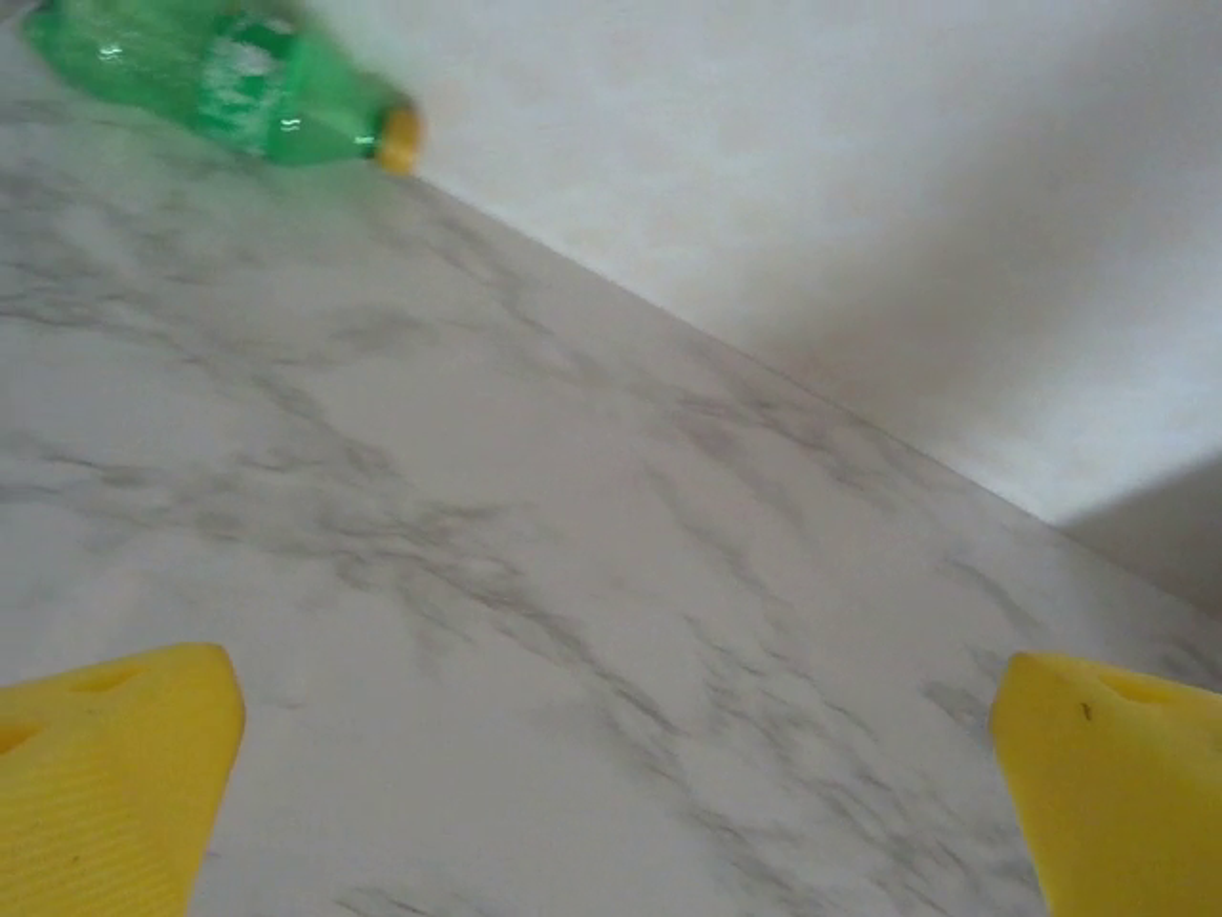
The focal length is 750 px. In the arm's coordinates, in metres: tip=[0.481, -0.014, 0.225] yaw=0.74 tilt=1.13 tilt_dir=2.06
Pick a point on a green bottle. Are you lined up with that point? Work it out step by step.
Green bottle: pixel (220, 77)
Spot straight below the gripper: (327, 823)
Error right in the picture ≈ -0.111 m
Error up in the picture ≈ 0.279 m
Picture right, in the arm's axes = (cos(yaw), sin(yaw)) = (cos(0.74), sin(0.74)) = (0.738, 0.674)
Picture up, in the arm's axes = (-sin(yaw), cos(yaw)) = (-0.674, 0.738)
Move = error right × picture right + error up × picture up = -0.111 × (0.738, 0.674) + 0.279 × (-0.674, 0.738) = (-0.270, 0.131) m
Goal = tip + move = (0.481, -0.014) + (-0.270, 0.131) = (0.211, 0.117) m
Distance to move = √((-0.270)² + 0.131²) = 0.300 m
Lined up (within 0.02 m)? 0.300 ≥ 0.02, so no
